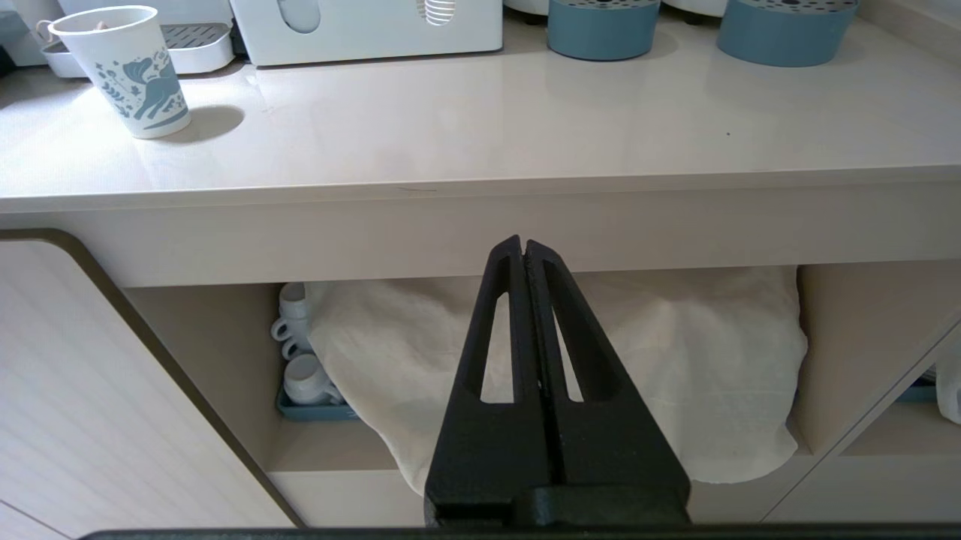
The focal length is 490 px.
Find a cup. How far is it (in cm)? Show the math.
Location: (308, 385)
Edges: (292, 360), (319, 404)
Span in pixels = √((319 − 292)² + (404 − 360)²) = 52 px
Real span ≈ 7.9 cm
Distance from the camera = focal length × real span / span in pixels = 490 × 7.9 / 52 = 74.4 cm
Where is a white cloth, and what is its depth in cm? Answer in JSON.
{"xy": [702, 328], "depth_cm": 64.7}
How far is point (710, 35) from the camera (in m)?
0.570
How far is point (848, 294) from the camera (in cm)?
62.2
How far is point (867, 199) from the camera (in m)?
0.378
